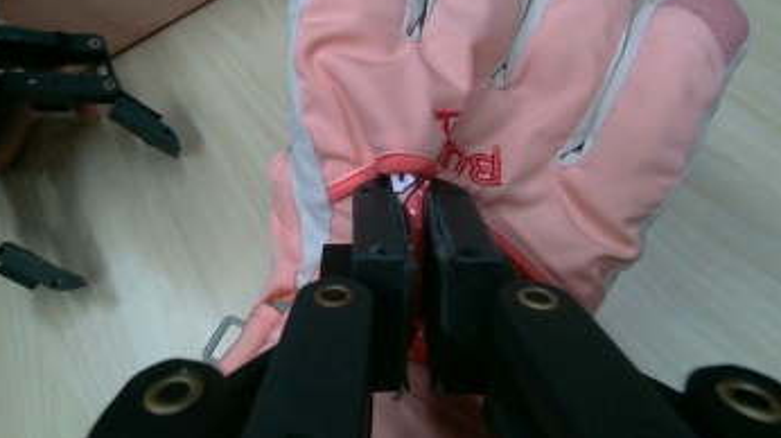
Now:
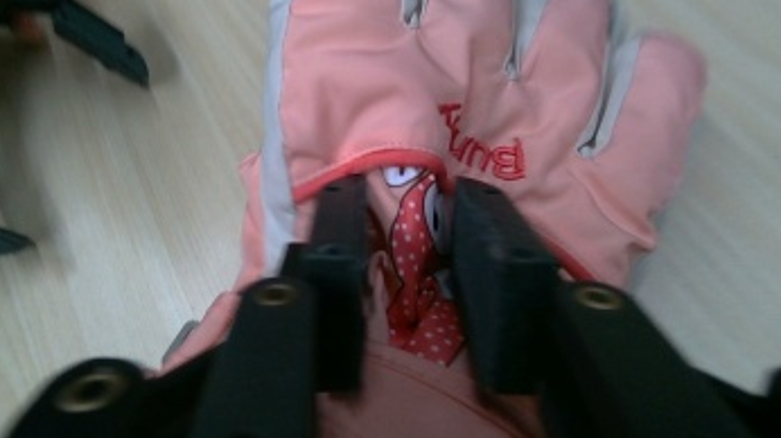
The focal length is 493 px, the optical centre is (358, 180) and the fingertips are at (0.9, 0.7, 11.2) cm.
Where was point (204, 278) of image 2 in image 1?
[231, 305]
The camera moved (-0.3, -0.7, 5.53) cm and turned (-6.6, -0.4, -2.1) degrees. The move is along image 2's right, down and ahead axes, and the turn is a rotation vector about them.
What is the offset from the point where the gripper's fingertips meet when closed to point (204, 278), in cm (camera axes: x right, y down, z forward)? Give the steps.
Match in image 1: (231, 305)
Lens distortion: small
With the camera's turn undone = (231, 305) rotated by (6.6, 0.4, 2.1) degrees = (234, 241)
Disparity in y = 241 − 278 = -37 px
Pixels from centre = 241 − 180 = 61 px
Depth = (focal length × move down − pixels from centre × move ahead) ÷ disparity = (493 × (-0.7) − 61 × 5.53) ÷ (-37) = (-345.1 − 337.33) ÷ (-37) = -682.43 ÷ (-37) = 18.4 cm
Right of the camera = (x − centre x) × depth ÷ focal length = (204 − 358) × 18.4 ÷ 493 = -5.7 cm
Down from the camera = (y − centre y) × depth ÷ focal length = (278 − 180) × 18.4 ÷ 493 = 3.7 cm
From the fingertips = (right, down, depth) − fingertips = (-5.7, 3.7, 18.4) − (0.9, 0.7, 11.2) = (-6.6, 3.0, 7.2) cm
Between the fingers? no
